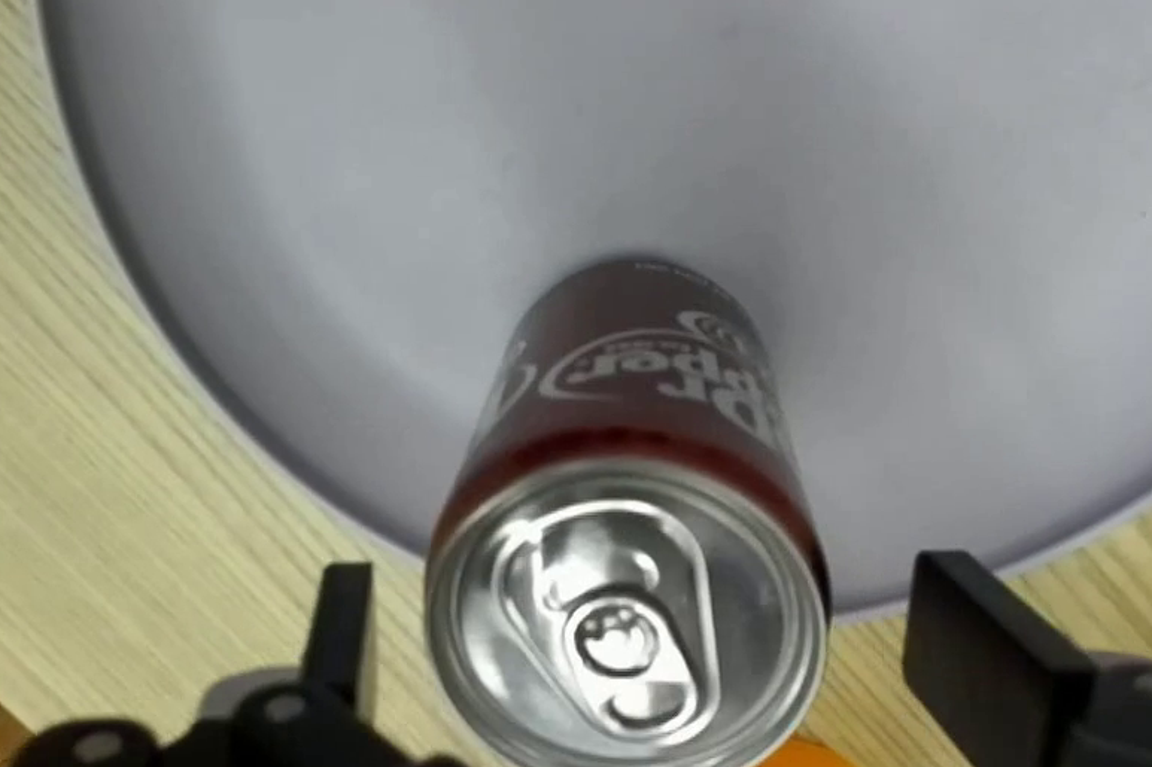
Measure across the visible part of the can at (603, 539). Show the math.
Real span ≈ 5.5 cm
Edge pixels: (426, 588), (800, 485)
Span in the image = √((800 - 426)² + (588 - 485)²) = 388 px
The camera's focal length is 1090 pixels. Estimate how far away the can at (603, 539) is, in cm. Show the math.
Distance from the camera = focal length × real span / span in the image = 1090 × 5.5 / 388 = 15.5 cm
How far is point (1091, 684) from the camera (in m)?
0.13
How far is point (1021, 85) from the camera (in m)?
0.20
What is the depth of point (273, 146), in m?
0.23
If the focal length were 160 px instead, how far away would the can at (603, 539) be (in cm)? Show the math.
Distance from the camera = focal length × real span / span in the image = 160 × 5.5 / 388 = 2.3 cm
